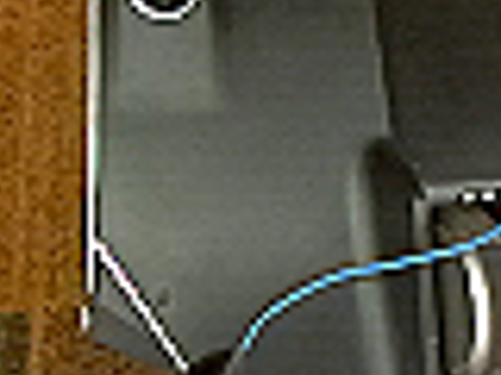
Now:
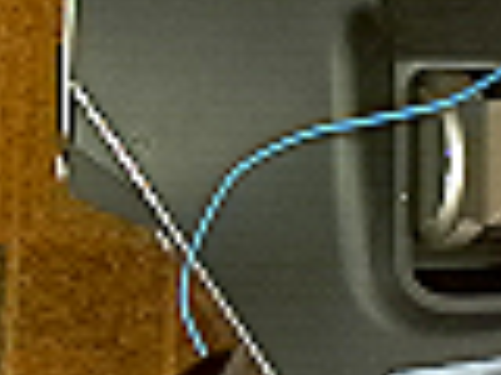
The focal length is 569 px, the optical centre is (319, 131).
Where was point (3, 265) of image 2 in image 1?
[26, 336]
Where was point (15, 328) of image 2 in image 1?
out of view
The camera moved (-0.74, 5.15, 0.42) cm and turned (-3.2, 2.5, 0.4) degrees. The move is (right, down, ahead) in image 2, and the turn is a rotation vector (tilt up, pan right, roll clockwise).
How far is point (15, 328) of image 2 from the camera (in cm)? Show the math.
Match in image 1: out of view, so can't triangulate
Depth ≈ 65.1 cm
